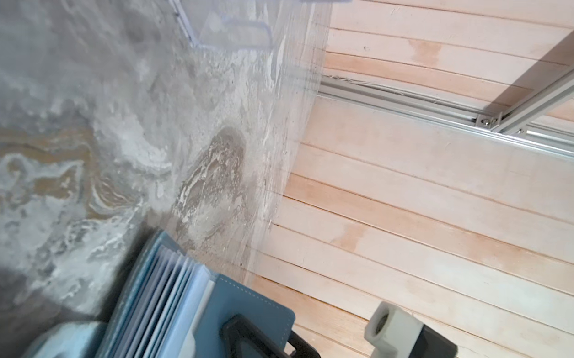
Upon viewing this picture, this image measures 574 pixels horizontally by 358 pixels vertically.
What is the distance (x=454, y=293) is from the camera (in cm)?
71.0

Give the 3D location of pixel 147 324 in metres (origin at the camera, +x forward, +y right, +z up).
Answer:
(0.109, -0.055, -0.054)

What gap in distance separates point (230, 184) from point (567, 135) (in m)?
0.766

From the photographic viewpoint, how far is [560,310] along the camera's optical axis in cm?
70.5

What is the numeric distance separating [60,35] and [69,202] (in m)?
0.039

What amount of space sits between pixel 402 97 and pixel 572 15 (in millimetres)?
276

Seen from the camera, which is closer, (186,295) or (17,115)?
(17,115)

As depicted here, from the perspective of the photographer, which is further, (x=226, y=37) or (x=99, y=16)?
(x=226, y=37)

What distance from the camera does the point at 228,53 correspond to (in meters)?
0.159

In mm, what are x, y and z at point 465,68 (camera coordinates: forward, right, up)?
(655, 313, 184)

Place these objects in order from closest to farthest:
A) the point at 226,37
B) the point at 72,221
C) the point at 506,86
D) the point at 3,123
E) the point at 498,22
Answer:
1. the point at 3,123
2. the point at 72,221
3. the point at 226,37
4. the point at 498,22
5. the point at 506,86

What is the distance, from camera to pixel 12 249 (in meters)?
0.060

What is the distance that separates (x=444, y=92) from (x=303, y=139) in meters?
0.294

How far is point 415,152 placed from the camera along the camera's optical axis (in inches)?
30.21

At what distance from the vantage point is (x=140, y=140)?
10.1 centimetres

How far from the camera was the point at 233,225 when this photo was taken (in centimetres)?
28.1

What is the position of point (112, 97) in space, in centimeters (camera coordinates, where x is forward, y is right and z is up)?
(8.2, -5.0, 2.2)

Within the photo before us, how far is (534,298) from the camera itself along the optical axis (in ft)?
2.326

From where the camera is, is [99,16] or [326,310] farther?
[326,310]

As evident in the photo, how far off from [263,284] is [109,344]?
632 mm

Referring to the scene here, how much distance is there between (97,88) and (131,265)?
7.1 cm

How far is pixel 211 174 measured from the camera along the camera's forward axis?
0.185 meters

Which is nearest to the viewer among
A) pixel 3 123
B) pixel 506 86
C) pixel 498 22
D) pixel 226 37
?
pixel 3 123
